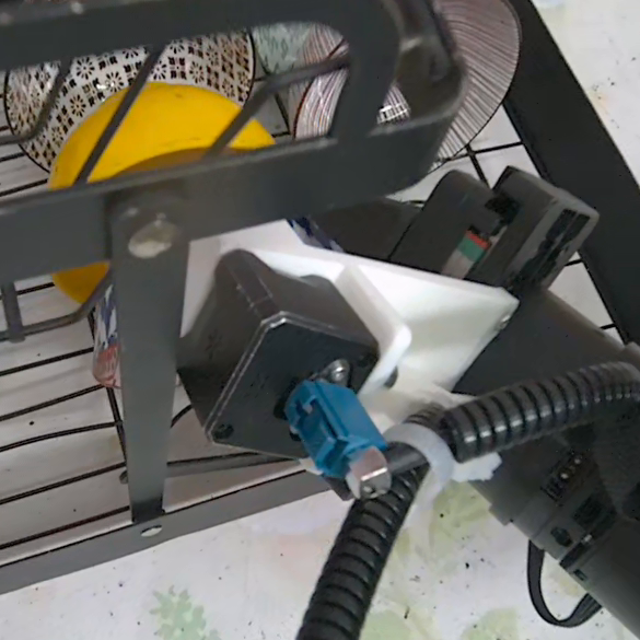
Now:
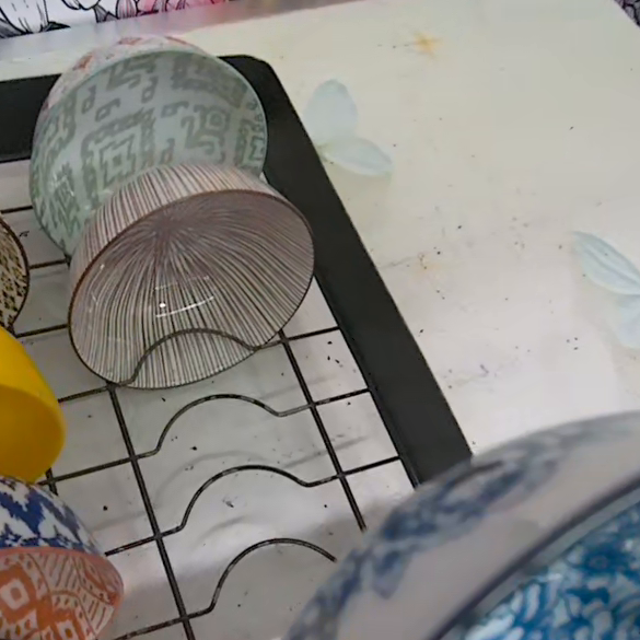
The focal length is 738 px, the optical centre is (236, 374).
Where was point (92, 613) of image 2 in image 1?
hidden
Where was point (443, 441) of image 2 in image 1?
out of view
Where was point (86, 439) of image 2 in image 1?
hidden
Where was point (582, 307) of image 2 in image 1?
out of view
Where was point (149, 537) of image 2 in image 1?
hidden
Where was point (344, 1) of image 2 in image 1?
out of view
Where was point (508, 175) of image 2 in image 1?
out of view
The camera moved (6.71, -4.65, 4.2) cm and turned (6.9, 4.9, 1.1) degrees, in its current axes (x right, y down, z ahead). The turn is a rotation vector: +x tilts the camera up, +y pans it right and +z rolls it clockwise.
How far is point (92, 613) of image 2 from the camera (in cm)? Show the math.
Match in image 1: hidden, so can't triangulate
Depth by eye ≈ 28.5 cm
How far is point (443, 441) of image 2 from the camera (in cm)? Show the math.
Match in image 1: out of view, so can't triangulate
Depth by eye ≈ 31.8 cm
